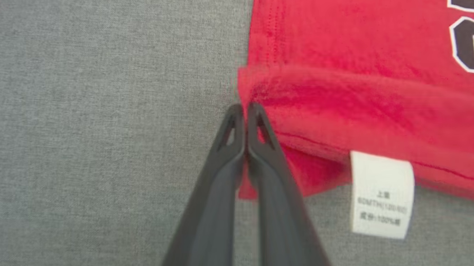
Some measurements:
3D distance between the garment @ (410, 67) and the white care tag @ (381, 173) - 10.0 centimeters
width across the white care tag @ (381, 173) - 2.6 centimeters
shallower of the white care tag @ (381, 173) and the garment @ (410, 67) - the white care tag
